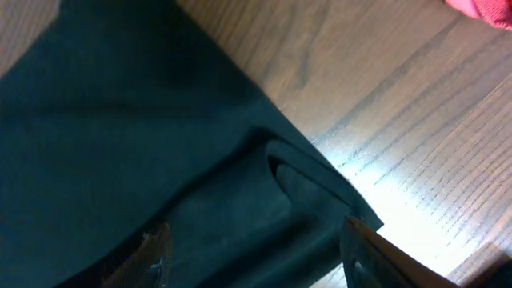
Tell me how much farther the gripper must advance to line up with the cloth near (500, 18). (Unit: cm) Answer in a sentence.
For the fingertips to be even with the cloth near (500, 18), the arm must advance 9.1 centimeters.
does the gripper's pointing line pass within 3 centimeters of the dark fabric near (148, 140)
No.
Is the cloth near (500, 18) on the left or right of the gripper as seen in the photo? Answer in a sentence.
Relative to the end effector, the cloth near (500, 18) falls on the right.
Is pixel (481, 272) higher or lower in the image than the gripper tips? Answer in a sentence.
Pixel (481, 272) is lower in the image.
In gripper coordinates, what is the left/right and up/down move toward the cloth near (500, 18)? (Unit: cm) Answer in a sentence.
In the end effector's frame, pointing the fingers straight at the cloth near (500, 18) calls for a shift of 13.9 centimeters to the right and 7.4 centimeters up.
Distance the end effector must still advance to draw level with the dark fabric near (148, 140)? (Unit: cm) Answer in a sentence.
The dark fabric near (148, 140) lies ahead of the gripper tips, along the gripper axis, by 9.6 centimeters.
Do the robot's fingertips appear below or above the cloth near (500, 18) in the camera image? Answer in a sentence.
In the camera image, the robot's fingertips are below the cloth near (500, 18).
